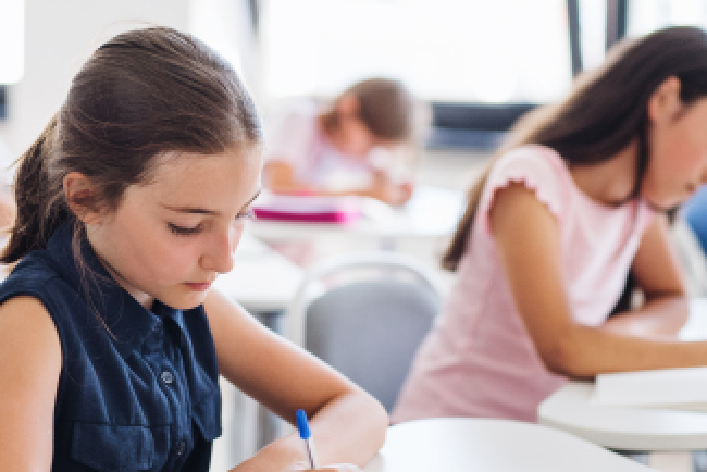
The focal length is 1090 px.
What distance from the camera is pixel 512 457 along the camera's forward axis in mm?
1237

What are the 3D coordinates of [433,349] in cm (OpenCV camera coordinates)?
(13, 19, 183)

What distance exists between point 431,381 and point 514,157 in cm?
38

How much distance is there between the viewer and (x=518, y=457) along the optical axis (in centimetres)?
124

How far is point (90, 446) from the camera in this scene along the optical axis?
106 cm

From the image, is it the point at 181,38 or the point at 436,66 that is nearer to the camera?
the point at 181,38

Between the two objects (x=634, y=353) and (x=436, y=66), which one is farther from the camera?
(x=436, y=66)

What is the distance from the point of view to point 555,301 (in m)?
1.60

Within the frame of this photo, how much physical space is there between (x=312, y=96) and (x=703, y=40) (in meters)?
2.71

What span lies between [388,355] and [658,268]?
0.52 meters

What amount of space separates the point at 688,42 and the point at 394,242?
72.6 inches

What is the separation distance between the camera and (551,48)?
404cm

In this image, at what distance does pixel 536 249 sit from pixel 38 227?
30.7 inches

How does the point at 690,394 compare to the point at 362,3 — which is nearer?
the point at 690,394

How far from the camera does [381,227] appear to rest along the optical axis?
3033 mm

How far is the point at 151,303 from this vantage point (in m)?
1.17

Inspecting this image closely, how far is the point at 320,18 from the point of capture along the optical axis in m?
4.35

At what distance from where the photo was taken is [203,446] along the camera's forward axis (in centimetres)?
121

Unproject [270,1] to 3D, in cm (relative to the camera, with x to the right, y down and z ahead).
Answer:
(-33, -95, 436)

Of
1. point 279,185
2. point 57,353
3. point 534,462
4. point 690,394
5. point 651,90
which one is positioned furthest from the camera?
point 279,185

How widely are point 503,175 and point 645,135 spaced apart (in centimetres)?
27

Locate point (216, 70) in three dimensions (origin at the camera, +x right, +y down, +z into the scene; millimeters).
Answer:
(-140, -169, 1099)

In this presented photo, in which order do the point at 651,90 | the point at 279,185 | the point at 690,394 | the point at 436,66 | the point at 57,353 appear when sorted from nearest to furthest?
the point at 57,353, the point at 690,394, the point at 651,90, the point at 279,185, the point at 436,66
